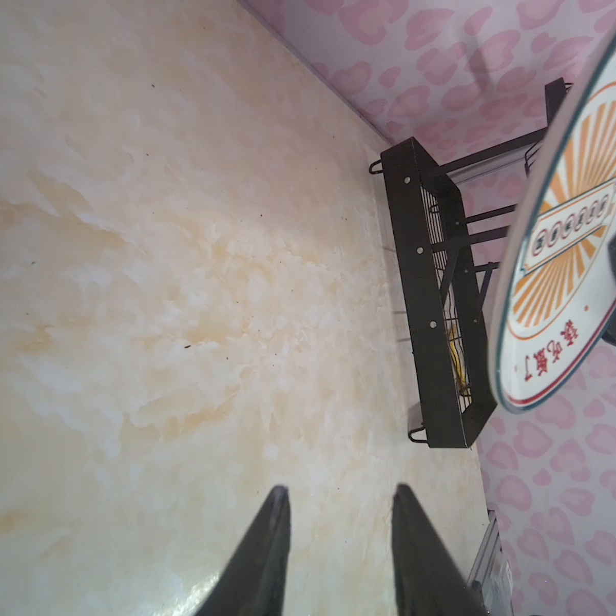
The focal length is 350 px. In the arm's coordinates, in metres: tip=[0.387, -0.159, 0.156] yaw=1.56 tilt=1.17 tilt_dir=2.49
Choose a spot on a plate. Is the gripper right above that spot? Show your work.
Plate: pixel (614, 159)
Spot straight below the gripper: (91, 482)
Offset right in the image ~ 0.112 m
Offset up in the image ~ 0.146 m
Image right, in the arm's axes = (cos(yaw), sin(yaw)) = (cos(1.56), sin(1.56)) = (0.011, 1.000)
Image up, in the arm's axes = (-sin(yaw), cos(yaw)) = (-1.000, 0.011)
Move = offset right * image right + offset up * image up = 0.112 * (0.011, 1.000) + 0.146 * (-1.000, 0.011) = (-0.145, 0.114) m
Target = tip + move = (0.387, -0.159) + (-0.145, 0.114) = (0.242, -0.045) m
Length of the move = sqrt((-0.145)**2 + 0.114**2) = 0.184 m
Lined up (within 0.02 m)? 0.184 >= 0.02, so no
